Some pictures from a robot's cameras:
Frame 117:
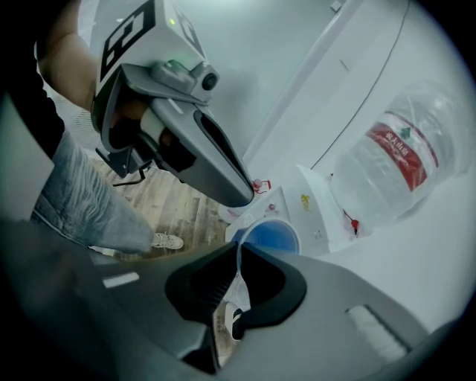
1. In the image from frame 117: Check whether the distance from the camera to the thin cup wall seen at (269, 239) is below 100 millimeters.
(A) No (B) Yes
A
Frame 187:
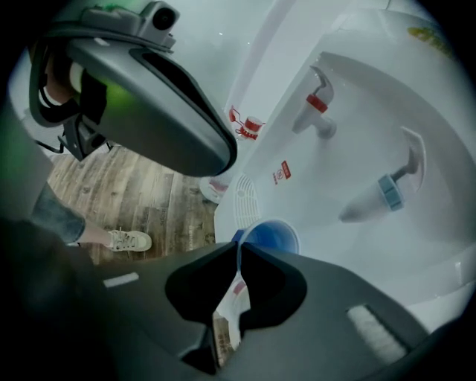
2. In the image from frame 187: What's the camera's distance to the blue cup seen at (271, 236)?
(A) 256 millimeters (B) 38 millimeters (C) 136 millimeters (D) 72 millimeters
C
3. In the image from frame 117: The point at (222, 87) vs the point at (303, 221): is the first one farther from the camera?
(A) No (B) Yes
B
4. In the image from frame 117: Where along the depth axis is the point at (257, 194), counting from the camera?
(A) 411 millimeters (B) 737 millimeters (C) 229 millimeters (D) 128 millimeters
B
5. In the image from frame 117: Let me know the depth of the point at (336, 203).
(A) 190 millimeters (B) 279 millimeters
B
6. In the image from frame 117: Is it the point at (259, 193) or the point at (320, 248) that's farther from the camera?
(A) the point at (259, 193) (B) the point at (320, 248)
A
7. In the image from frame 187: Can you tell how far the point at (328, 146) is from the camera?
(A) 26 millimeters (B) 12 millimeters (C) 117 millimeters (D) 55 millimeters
C
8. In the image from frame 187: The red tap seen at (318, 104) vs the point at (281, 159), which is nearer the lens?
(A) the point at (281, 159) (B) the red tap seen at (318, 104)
B
